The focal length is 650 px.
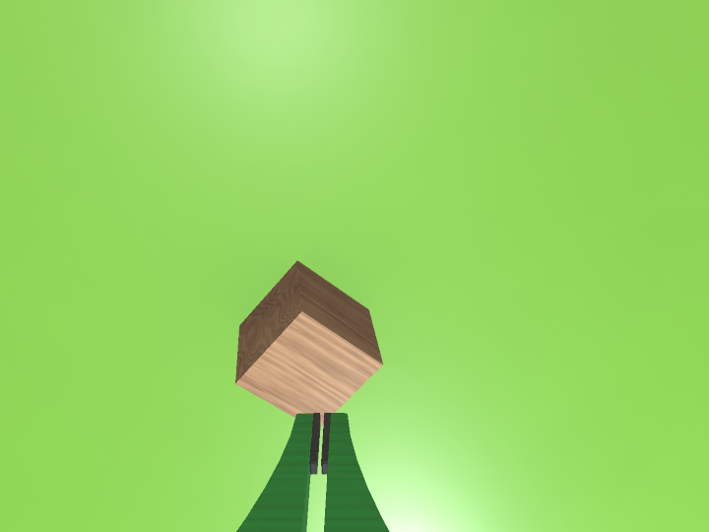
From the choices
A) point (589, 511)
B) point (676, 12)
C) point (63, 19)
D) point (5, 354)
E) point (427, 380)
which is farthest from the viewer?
point (589, 511)

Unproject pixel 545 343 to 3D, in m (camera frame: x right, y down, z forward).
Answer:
(0.078, 0.032, 0.267)

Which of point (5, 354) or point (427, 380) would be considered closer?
point (5, 354)

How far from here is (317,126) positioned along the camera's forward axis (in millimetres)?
213

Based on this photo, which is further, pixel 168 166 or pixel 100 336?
pixel 100 336

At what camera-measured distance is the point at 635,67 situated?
0.217m

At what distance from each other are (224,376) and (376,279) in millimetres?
72

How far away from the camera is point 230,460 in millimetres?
276

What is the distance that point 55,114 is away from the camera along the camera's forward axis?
0.662 ft

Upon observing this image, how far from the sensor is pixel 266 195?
0.730 ft

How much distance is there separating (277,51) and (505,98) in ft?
0.251

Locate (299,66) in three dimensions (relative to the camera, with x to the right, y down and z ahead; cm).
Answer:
(-1.7, -6.2, 20.4)

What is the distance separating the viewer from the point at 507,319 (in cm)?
25.9

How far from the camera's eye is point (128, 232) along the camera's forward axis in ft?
0.731

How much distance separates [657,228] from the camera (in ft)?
0.810

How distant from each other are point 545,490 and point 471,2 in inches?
8.77

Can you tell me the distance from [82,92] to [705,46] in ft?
0.663

